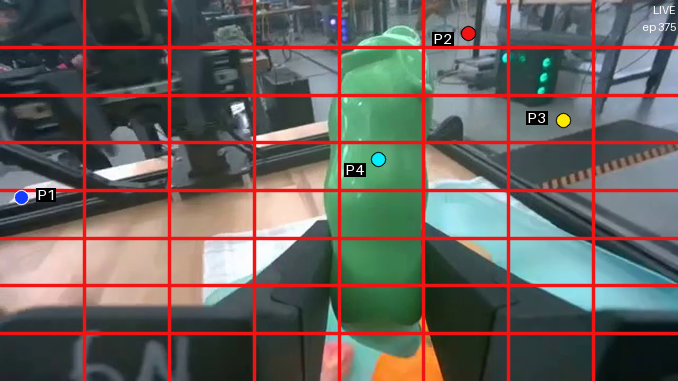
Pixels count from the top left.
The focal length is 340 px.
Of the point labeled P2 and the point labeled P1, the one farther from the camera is the point labeled P2.
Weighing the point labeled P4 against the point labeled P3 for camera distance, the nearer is the point labeled P4.
